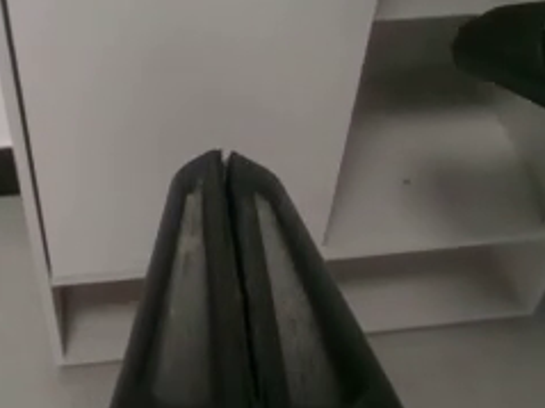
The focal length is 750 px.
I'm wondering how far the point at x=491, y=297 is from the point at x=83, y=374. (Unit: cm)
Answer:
42cm
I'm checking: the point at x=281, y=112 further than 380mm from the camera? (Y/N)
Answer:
Y
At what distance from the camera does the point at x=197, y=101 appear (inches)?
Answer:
19in
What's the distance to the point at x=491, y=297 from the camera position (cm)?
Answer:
79cm
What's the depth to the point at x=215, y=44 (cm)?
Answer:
46cm
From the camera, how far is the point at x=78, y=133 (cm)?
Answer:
47cm
